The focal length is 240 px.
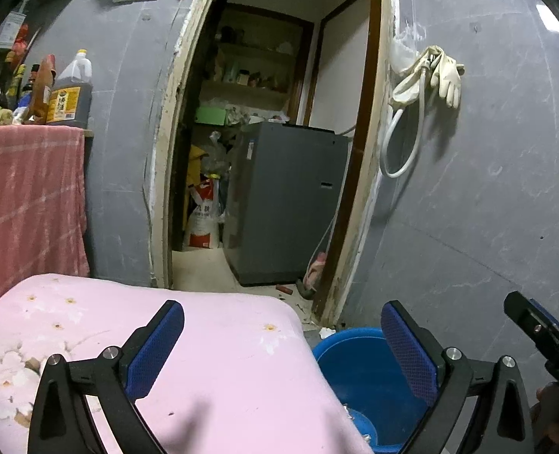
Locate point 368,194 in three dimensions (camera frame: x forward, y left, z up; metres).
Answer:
(0.826, -0.332, 0.124)

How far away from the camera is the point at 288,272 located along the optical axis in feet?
4.22

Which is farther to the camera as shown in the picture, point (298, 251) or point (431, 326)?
point (298, 251)

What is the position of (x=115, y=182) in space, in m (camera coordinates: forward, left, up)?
(0.545, 0.469, 0.133)

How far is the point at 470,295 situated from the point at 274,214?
90.0 centimetres

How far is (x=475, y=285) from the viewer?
18.93 inches

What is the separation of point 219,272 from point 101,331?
45.74 inches

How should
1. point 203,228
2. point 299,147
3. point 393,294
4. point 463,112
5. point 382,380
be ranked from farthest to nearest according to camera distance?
1. point 203,228
2. point 299,147
3. point 393,294
4. point 463,112
5. point 382,380

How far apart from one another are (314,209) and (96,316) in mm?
1096

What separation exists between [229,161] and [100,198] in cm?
102.4

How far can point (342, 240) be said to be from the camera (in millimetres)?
926

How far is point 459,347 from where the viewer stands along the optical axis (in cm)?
48.0

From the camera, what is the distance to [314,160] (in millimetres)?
1118

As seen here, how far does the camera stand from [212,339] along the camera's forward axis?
0.757 feet

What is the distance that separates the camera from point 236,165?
1.32 meters

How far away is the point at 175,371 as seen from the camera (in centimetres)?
17.6

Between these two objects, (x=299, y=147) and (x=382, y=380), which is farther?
(x=299, y=147)
